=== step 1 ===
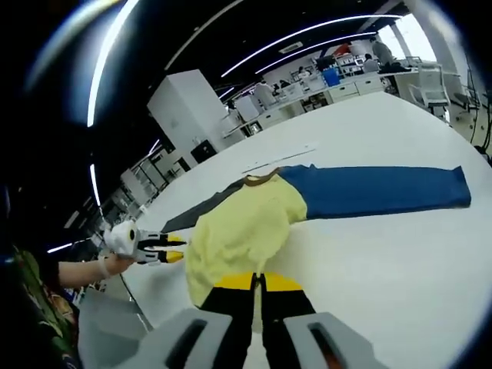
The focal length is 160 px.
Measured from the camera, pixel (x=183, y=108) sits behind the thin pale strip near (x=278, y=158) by 1.9 m.
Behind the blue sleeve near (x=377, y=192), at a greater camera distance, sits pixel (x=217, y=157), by 1.0 m.
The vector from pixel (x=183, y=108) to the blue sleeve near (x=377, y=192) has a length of 3.2 m.
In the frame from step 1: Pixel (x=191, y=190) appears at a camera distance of 0.9 m.
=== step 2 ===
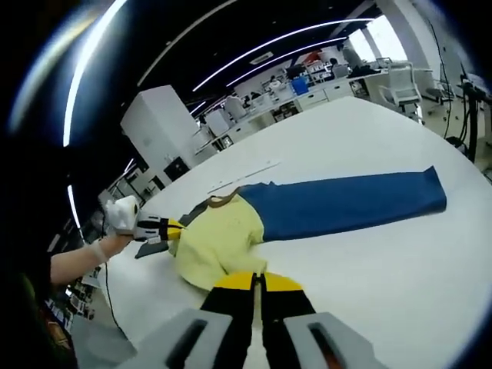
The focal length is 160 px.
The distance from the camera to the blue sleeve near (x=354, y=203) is 0.2 m.
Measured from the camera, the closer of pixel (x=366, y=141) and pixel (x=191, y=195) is pixel (x=366, y=141).
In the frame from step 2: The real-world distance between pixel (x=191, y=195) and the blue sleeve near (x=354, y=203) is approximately 0.6 m.
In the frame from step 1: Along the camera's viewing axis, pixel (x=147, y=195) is 4.9 m out.
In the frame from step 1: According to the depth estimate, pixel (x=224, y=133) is 2.8 m from the camera.
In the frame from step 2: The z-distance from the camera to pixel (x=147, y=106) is 2.1 m.
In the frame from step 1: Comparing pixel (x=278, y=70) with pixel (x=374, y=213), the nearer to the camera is pixel (x=374, y=213).
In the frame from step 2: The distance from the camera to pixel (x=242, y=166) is 0.6 m.
